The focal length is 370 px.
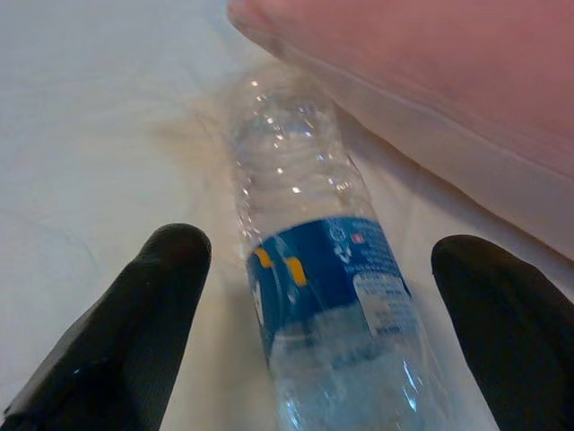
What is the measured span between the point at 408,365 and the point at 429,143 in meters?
0.090

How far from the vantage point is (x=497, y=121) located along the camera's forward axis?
0.130 meters

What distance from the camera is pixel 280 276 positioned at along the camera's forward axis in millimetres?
133

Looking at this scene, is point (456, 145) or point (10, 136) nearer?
point (456, 145)

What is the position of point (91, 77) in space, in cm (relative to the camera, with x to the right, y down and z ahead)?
(-13.9, -9.6, 25.1)

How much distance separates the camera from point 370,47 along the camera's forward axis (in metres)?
0.144

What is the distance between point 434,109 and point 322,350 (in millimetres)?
99

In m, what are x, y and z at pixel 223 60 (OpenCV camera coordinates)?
(-0.049, -0.110, 0.260)

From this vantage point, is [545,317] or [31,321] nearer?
[545,317]

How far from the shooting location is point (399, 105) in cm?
15.1

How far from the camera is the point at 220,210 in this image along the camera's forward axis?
0.201 meters

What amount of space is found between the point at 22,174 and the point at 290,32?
0.568 ft

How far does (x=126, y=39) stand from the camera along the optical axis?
0.272m

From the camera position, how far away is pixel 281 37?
0.163 meters

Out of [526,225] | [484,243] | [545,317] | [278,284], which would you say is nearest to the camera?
[545,317]

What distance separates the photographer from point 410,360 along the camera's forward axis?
4.65 inches

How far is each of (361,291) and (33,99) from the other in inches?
9.82

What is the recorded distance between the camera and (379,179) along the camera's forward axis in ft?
0.686

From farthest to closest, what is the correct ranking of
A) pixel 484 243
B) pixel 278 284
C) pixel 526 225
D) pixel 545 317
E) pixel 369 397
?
pixel 526 225 > pixel 278 284 > pixel 369 397 > pixel 484 243 > pixel 545 317

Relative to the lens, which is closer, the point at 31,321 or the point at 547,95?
the point at 547,95

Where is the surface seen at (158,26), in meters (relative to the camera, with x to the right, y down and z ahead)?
(-0.103, -0.145, 0.279)

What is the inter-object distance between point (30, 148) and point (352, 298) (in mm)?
216

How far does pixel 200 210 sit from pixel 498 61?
5.94 inches
